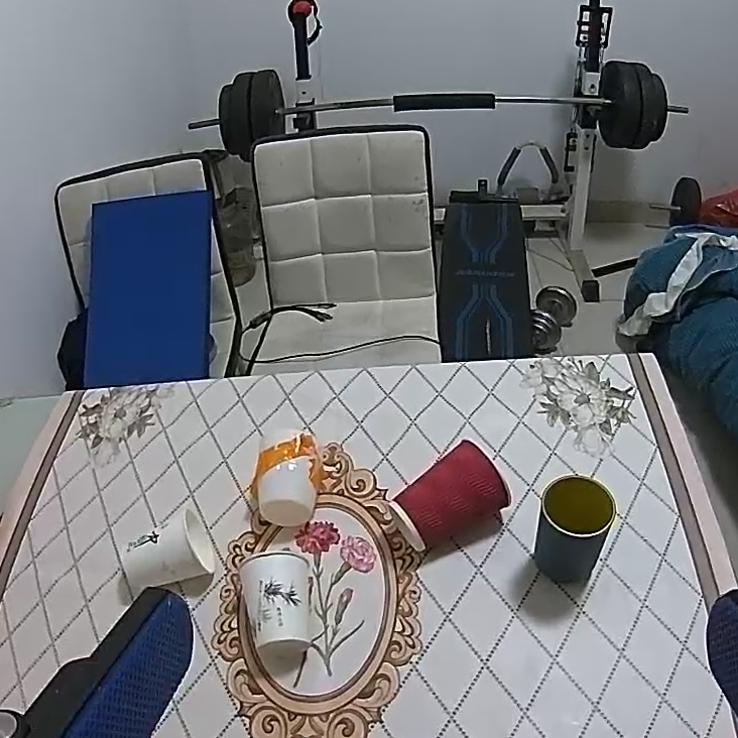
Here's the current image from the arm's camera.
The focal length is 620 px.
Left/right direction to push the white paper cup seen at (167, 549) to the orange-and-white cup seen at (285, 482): right.
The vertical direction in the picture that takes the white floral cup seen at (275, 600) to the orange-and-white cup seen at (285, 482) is up.
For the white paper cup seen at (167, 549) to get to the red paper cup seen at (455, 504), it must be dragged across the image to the right.
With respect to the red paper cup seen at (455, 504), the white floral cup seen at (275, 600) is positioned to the left in the frame.
